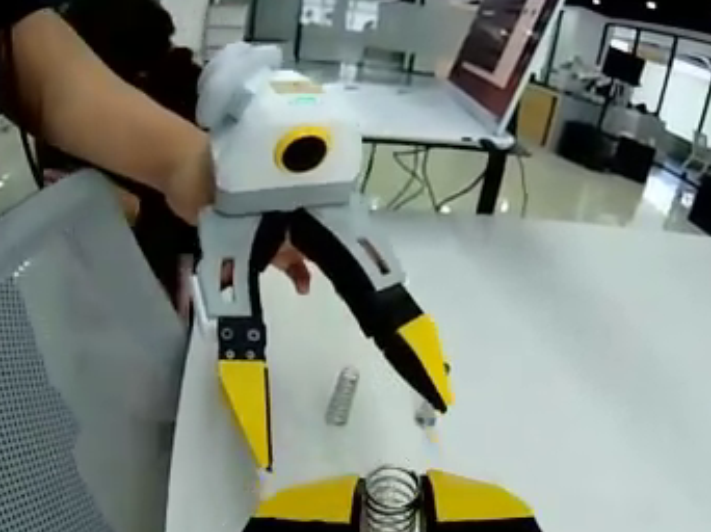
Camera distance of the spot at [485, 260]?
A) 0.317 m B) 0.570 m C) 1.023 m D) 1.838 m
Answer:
B)
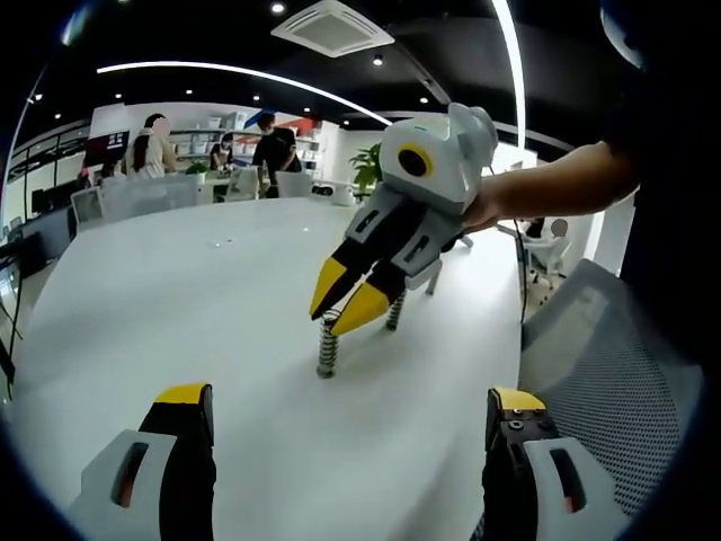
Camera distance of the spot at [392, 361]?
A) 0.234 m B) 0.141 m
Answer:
A)
